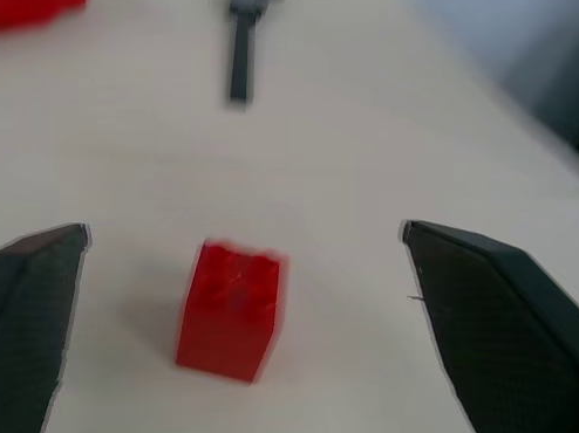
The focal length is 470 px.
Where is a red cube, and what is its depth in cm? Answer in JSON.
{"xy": [234, 297], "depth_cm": 14.3}
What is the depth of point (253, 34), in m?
0.396
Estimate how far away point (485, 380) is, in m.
0.072
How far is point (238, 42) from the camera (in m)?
0.382
